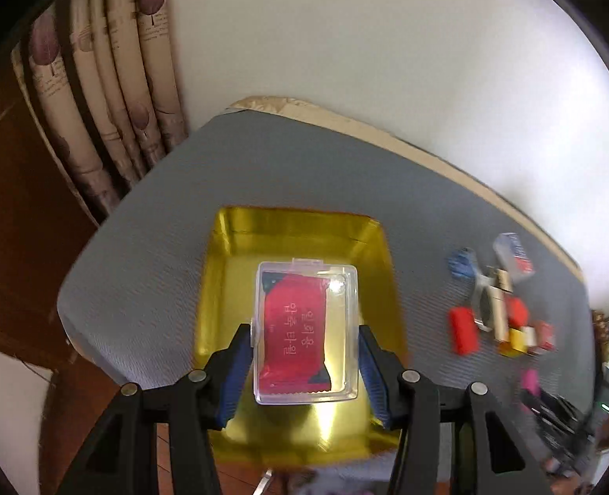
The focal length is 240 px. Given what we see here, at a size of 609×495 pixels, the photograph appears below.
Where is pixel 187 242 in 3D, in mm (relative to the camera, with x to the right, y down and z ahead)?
(-143, -8, 272)

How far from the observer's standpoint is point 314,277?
0.126 m

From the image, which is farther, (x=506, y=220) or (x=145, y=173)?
(x=145, y=173)

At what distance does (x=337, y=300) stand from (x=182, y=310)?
18.6 centimetres

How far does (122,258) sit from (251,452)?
27.2 centimetres

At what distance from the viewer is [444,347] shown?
238 millimetres

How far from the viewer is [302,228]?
265mm

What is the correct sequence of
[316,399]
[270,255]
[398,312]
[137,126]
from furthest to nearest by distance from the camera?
[137,126], [270,255], [398,312], [316,399]

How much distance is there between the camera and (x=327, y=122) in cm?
46.1

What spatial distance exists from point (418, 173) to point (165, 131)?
0.695 m

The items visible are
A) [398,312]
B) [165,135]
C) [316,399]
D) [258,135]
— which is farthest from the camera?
[165,135]

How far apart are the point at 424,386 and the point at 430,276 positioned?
0.846 ft

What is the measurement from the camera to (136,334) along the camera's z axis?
20.3cm

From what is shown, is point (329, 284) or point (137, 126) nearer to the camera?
point (329, 284)

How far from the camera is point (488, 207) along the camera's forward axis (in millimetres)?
407

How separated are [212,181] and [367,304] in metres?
0.273

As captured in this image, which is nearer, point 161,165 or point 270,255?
point 270,255

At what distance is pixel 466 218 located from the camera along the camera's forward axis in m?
0.368

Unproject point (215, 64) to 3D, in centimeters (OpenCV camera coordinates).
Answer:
(-22.7, -47.7, 45.9)

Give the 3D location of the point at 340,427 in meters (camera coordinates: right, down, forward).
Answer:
(0.035, 0.172, 0.183)

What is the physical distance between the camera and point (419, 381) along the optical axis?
0.224ft

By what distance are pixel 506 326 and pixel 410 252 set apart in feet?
0.633

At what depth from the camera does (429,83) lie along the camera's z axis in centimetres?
37.4
